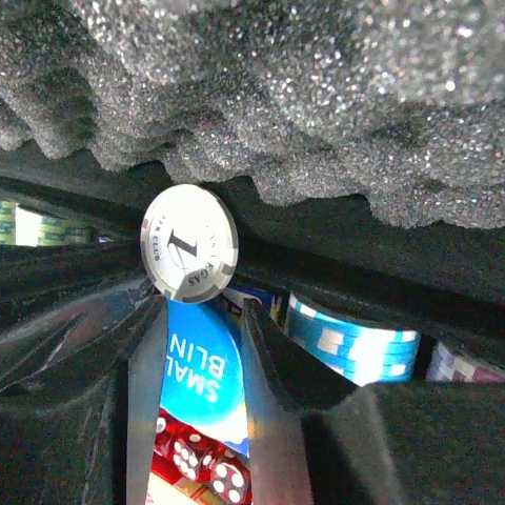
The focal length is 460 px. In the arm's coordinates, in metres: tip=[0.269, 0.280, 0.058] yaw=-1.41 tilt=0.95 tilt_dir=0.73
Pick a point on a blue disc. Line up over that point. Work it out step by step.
Blue disc: pixel (202, 384)
Where the gripper would land: (214, 304)
Gap right in the picture: about -0.005 m
Gap up in the picture: about -0.030 m
Picture right, in the arm's axes = (cos(yaw), sin(yaw)) = (cos(-1.41), sin(-1.41)) = (0.160, -0.987)
Picture up, in the arm's axes = (-sin(yaw), cos(yaw)) = (0.987, 0.160)
Move = gap right * picture right + gap up * picture up = -0.005 * (0.160, -0.987) + (-0.030) * (0.987, 0.160) = (-0.030, 0.000) m
Target = tip + move = (0.269, 0.280) + (-0.030, 0.000) = (0.239, 0.280) m
Length of the move = sqrt((-0.030)^2 + 0.000^2) = 0.030 m
Already lined up (within 0.02 m)? 0.030 >= 0.02, so no
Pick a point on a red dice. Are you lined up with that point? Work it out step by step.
Red dice: pixel (192, 458)
Where the gripper would land: (214, 304)
Gap right in the picture: about -0.021 m
Gap up in the picture: about -0.069 m
Picture right, in the arm's axes = (cos(yaw), sin(yaw)) = (cos(-1.41), sin(-1.41)) = (0.160, -0.987)
Picture up, in the arm's axes = (-sin(yaw), cos(yaw)) = (0.987, 0.160)
Move = gap right * picture right + gap up * picture up = -0.021 * (0.160, -0.987) + (-0.069) * (0.987, 0.160) = (-0.071, 0.010) m
Target = tip + move = (0.269, 0.280) + (-0.071, 0.010) = (0.198, 0.290) m
Length of the move = sqrt((-0.071)^2 + 0.010^2) = 0.072 m
Lined up (within 0.02 m)? 0.072 >= 0.02, so no
